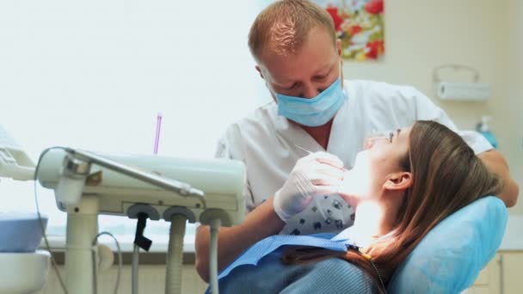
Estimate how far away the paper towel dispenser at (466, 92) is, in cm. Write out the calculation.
Opposite edges: (436, 91), (490, 91)
Physical size ≈ 29.6 cm
Size in the image = 490 - 436 = 54 px
Focal length ≈ 610 px
Distance from the camera = focal length · physical size / size in the image = 610 · 29.6 / 54 = 334.4 cm
